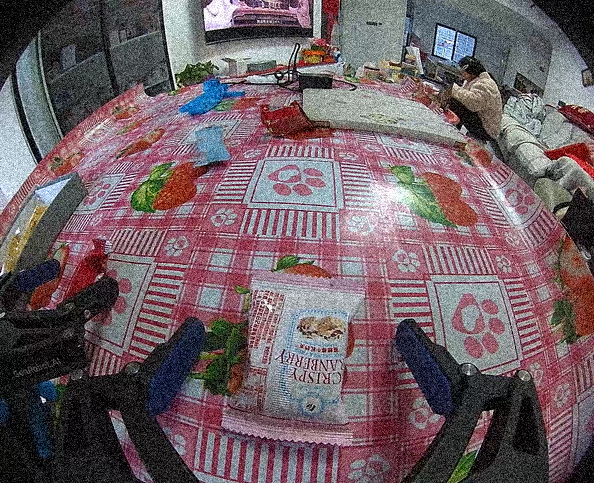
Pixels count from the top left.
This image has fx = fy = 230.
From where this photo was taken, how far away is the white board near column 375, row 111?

Around 28 centimeters

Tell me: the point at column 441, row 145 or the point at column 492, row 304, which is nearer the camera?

The point at column 492, row 304

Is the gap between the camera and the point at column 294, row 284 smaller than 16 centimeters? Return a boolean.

True

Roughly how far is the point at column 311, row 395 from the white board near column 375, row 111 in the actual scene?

Around 35 centimeters

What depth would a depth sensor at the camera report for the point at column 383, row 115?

Around 27 centimeters

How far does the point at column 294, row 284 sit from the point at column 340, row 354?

Around 4 centimeters

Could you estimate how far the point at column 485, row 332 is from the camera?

Around 10 centimeters

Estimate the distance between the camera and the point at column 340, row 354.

Around 9 centimeters

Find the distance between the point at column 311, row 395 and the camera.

Around 8 centimeters

